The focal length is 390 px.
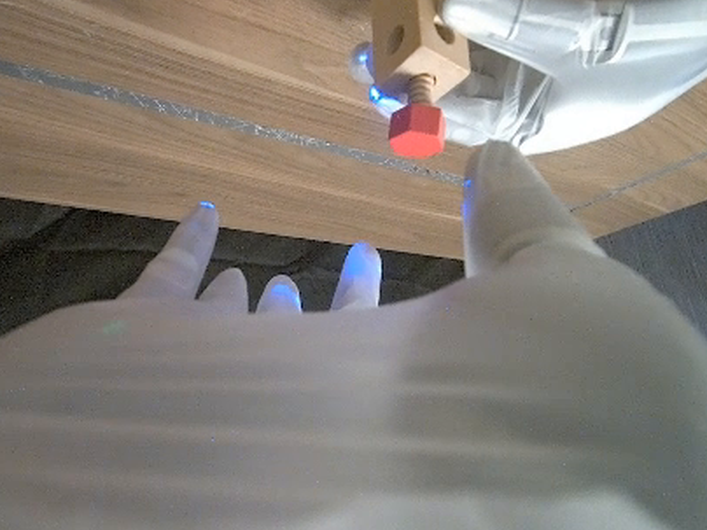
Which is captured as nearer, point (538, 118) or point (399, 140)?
point (399, 140)

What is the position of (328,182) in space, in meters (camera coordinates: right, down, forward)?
(-0.039, -0.108, 0.555)

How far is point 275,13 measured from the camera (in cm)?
30.6

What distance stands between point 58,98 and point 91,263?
250 mm

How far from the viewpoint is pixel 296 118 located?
42.1cm

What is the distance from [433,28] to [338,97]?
0.834 feet

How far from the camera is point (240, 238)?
660 millimetres

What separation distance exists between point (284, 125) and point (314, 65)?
0.274 feet

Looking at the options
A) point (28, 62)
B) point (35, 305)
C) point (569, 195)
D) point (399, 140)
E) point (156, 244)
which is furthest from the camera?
point (569, 195)

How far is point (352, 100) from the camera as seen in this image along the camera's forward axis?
0.409 m

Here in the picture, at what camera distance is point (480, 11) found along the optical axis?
0.162 m

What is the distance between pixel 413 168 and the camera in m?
0.556

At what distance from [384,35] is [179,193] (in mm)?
432

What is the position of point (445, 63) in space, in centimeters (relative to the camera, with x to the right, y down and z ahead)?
(3.6, -7.6, 16.6)

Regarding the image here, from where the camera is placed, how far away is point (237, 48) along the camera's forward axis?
32.8 centimetres

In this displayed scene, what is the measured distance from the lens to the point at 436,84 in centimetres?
17.5

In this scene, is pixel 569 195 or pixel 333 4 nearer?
pixel 333 4

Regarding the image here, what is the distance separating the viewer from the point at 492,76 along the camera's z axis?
21.2 centimetres

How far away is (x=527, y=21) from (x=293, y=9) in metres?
0.207

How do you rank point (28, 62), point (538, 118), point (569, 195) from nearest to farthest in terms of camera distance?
point (538, 118)
point (28, 62)
point (569, 195)

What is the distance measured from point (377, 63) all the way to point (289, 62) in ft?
0.666

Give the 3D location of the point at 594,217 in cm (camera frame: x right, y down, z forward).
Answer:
(46.1, -8.4, 82.1)
